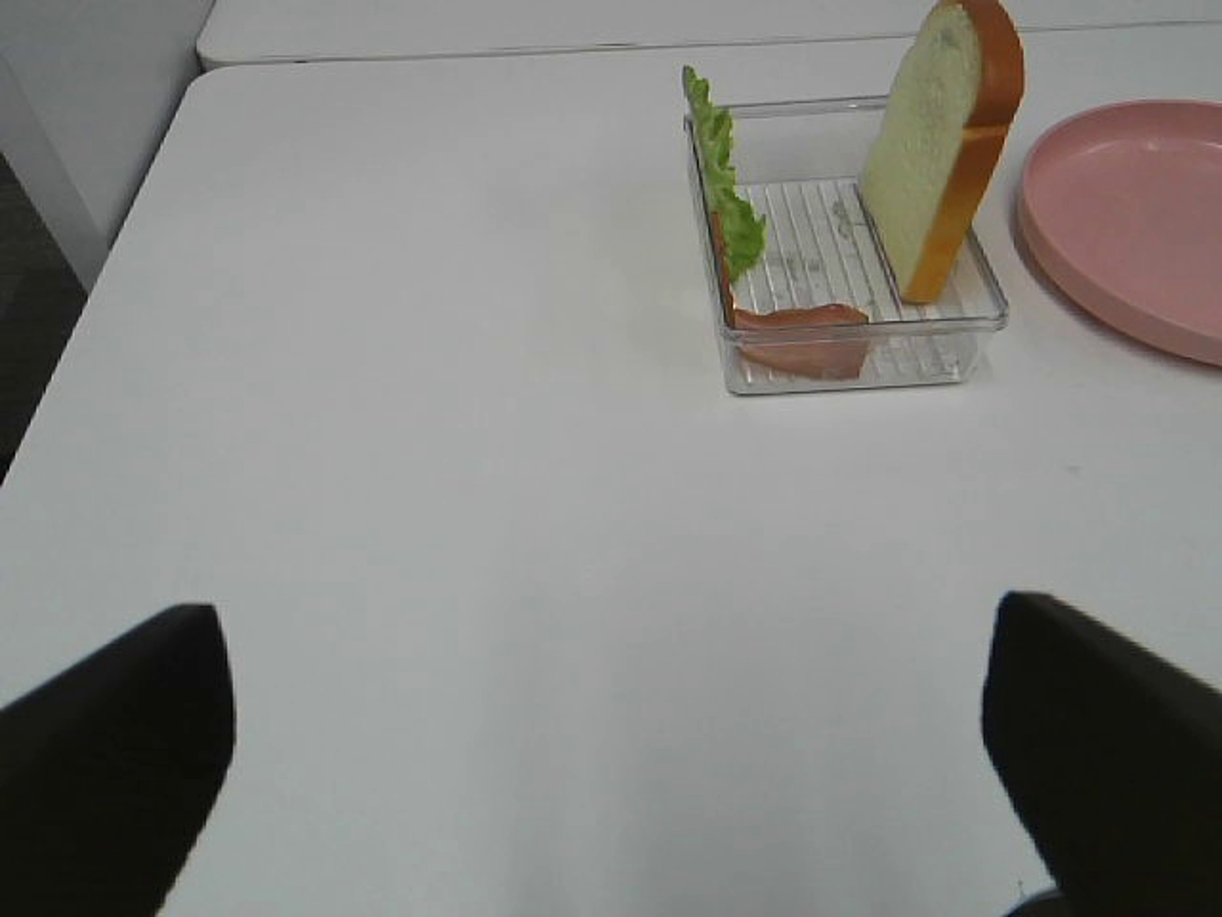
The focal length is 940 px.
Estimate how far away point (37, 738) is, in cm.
8.5
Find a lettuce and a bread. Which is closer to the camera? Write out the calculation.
Lettuce: pixel (745, 234), depth ≈ 53.0 cm
Bread: pixel (957, 90), depth ≈ 44.6 cm
Compare the depths: 44.6 < 53.0
Answer: bread
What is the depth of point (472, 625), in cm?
39.2
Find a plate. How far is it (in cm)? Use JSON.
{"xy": [1121, 182], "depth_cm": 56.7}
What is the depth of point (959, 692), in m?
0.369
